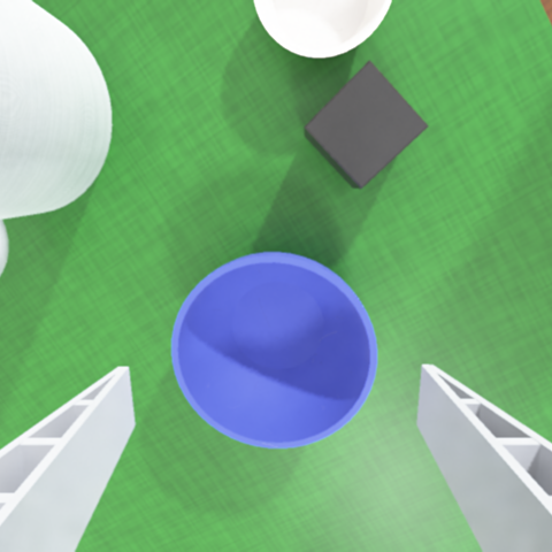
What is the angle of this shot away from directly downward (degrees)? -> 13
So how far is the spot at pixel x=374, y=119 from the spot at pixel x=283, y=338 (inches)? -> 4.2
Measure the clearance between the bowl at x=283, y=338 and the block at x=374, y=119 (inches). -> 1.3
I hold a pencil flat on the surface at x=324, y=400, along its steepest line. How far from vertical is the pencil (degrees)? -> 19
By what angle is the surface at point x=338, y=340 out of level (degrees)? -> 49
